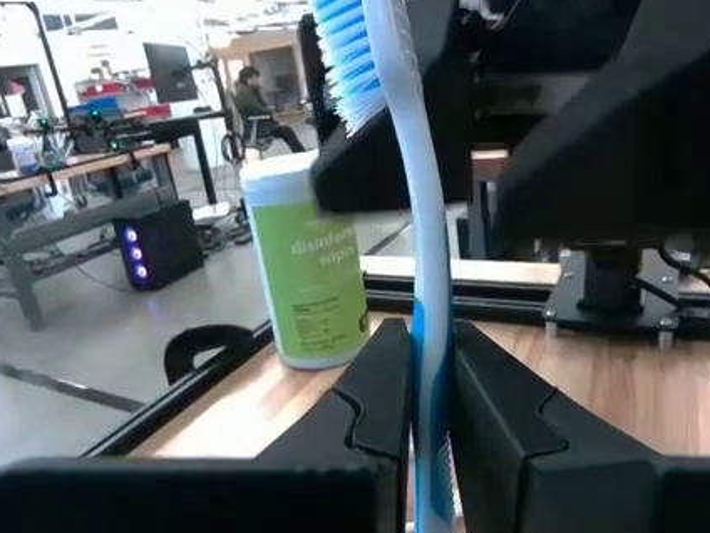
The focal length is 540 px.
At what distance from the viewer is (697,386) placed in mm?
497

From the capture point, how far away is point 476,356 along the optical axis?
8.8 cm

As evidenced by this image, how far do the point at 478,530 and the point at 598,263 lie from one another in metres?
0.595

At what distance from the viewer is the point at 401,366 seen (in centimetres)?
8.5

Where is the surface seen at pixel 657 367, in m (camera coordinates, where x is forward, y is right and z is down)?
(0.532, 0.304, 0.102)

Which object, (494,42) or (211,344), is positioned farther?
(211,344)

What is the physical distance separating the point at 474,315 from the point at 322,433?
0.659 meters

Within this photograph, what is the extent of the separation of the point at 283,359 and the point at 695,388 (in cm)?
43.0

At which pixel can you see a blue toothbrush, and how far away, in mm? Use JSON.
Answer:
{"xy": [424, 200], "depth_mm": 99}

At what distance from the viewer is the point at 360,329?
635 millimetres

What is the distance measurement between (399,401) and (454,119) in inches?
4.18

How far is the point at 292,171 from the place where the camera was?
1.777 ft

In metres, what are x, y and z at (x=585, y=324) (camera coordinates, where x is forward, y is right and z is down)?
(0.612, 0.264, 0.066)

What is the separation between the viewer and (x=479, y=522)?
82mm

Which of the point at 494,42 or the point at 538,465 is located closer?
the point at 538,465

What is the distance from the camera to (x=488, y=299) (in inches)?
28.43

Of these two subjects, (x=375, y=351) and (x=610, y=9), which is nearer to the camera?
(x=375, y=351)

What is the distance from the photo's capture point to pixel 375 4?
0.317ft
